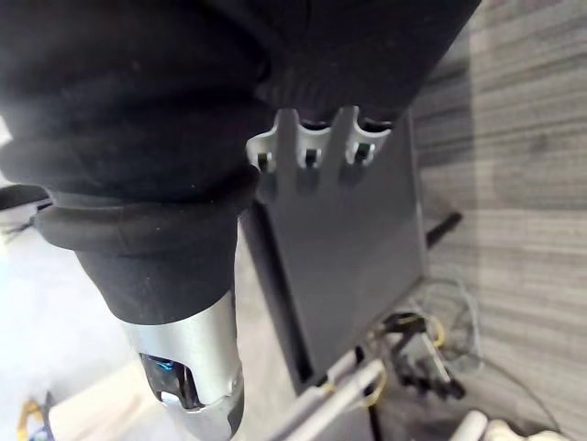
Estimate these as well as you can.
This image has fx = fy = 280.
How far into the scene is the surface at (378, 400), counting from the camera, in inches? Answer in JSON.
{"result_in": 48.3}
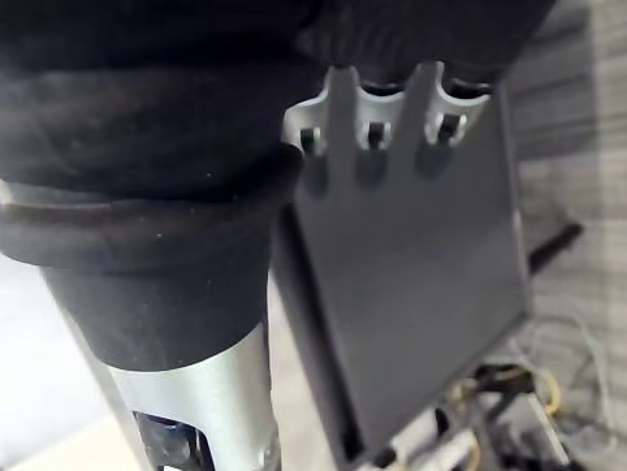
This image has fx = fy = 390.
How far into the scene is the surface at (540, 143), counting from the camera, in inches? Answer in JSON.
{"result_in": 25.1}
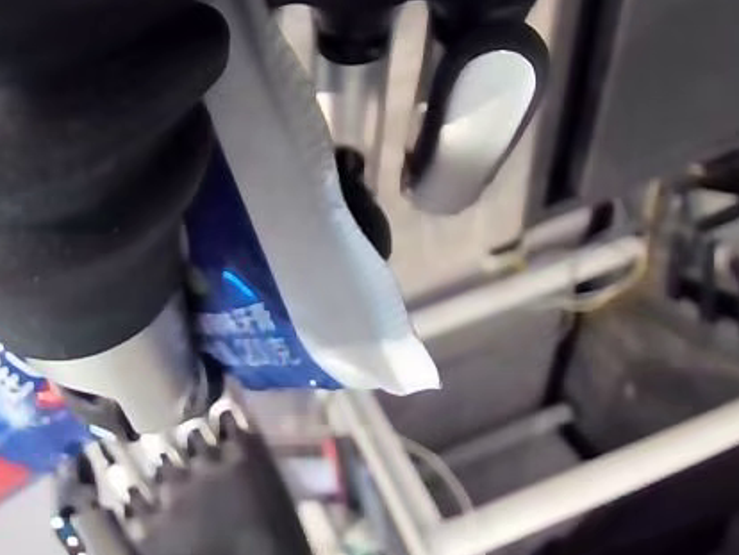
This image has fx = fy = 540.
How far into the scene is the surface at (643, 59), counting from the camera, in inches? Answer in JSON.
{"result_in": 10.6}
